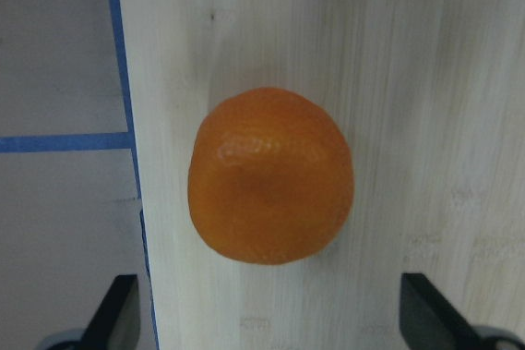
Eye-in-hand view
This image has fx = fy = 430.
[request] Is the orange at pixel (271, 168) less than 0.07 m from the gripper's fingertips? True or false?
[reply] true
